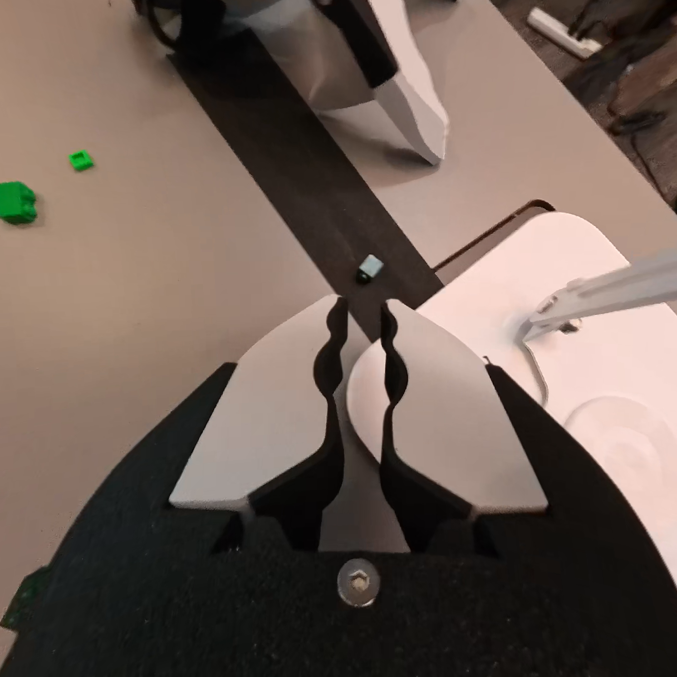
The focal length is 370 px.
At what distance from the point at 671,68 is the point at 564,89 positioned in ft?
4.94

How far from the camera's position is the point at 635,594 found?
0.163 ft

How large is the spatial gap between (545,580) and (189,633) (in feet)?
0.16

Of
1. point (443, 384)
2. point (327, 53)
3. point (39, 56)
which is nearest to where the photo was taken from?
point (443, 384)

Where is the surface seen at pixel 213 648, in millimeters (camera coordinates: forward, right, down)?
(46, -15, 37)

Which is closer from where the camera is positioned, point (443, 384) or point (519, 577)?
point (519, 577)

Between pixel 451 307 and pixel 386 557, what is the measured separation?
0.14 meters

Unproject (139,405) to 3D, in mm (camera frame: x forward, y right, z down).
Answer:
(164, -84, 28)

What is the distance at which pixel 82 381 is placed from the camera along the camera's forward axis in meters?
0.16

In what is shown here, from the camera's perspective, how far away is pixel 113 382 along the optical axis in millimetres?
165

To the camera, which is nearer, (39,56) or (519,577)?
(519,577)

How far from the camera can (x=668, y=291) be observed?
8.6 centimetres

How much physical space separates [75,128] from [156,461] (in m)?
0.19

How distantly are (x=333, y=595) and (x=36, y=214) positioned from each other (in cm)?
20.5

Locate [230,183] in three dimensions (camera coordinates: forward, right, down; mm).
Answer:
(185, -53, -78)

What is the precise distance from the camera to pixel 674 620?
0.05 meters

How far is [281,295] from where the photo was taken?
0.577ft

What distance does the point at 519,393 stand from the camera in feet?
0.27

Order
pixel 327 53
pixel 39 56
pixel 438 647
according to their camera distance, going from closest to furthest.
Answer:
pixel 438 647
pixel 327 53
pixel 39 56

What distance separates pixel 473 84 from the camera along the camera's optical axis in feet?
0.67

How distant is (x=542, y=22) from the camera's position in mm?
1057

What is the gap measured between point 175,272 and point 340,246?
0.08 metres

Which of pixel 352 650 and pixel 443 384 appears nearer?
pixel 352 650
